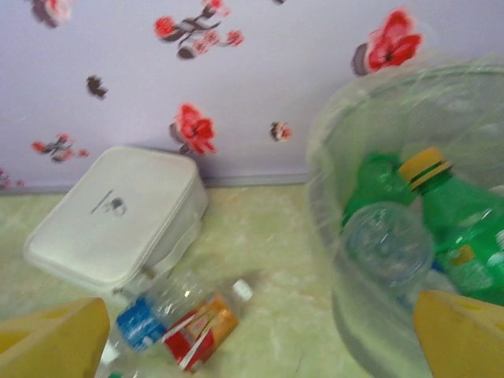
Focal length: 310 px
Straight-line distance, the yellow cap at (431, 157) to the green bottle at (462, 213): 46 millimeters.
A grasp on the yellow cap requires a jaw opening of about 20 millimeters.
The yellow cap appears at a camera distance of 222 millimeters.
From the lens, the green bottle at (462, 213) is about 197 millimeters away.
